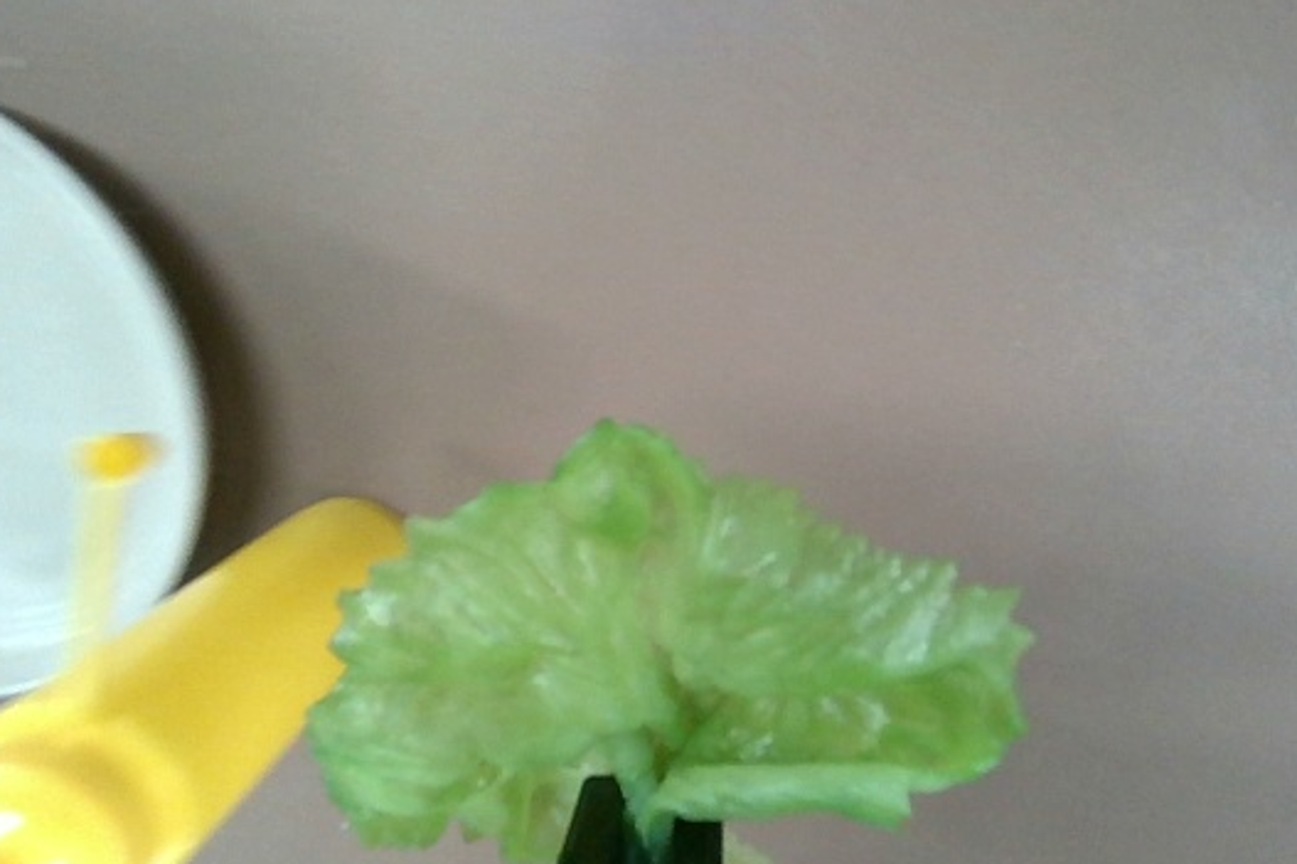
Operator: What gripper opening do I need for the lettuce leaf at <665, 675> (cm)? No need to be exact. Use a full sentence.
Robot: The lettuce leaf at <665, 675> has a width of 6 centimetres.
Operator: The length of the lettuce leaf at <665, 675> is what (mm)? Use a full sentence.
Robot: The span of the lettuce leaf at <665, 675> along its longest direction is 104 millimetres.
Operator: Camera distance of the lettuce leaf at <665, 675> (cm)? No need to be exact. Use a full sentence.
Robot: Looking through the camera, the lettuce leaf at <665, 675> is about 14 centimetres away.
